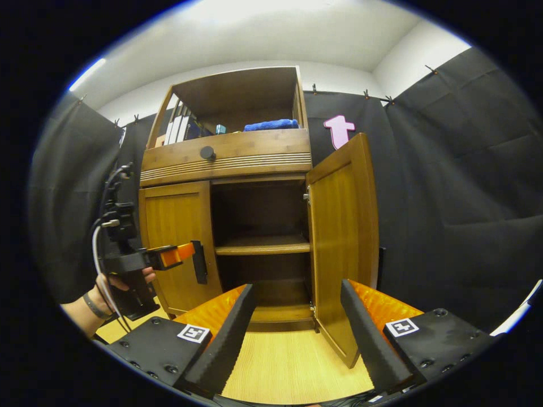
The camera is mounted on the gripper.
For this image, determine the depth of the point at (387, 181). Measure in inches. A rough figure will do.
14in
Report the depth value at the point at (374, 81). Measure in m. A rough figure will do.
0.42m
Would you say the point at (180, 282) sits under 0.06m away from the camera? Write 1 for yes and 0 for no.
0
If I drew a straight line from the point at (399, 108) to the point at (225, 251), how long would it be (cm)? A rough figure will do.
58cm
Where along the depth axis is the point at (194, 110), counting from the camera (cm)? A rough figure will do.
29cm
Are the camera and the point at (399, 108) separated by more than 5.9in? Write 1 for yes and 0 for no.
1
